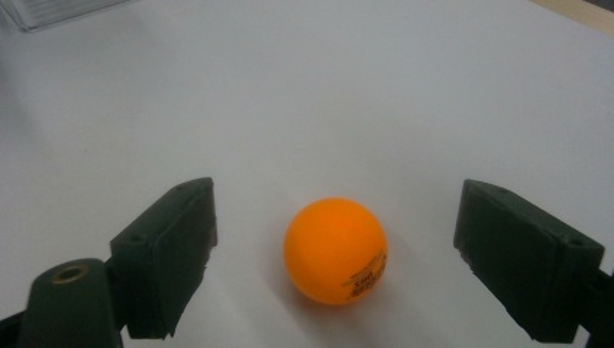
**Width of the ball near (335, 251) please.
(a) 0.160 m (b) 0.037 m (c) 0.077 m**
(b) 0.037 m

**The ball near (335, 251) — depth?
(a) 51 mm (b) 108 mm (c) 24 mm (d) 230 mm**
(b) 108 mm

